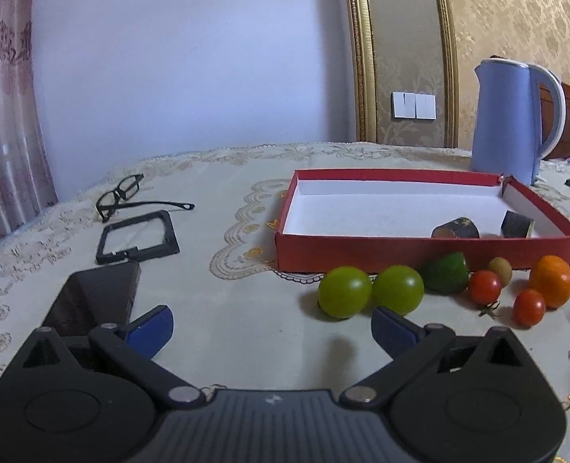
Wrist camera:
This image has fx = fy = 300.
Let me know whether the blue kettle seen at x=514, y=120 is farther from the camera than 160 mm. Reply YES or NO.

YES

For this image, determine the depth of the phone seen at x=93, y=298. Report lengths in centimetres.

20.2 cm

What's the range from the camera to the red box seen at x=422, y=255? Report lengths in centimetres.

21.3 cm

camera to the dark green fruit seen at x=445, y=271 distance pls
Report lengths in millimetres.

194 mm

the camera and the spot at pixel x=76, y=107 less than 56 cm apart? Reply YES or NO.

NO

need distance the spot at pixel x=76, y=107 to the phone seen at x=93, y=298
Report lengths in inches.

41.9 in

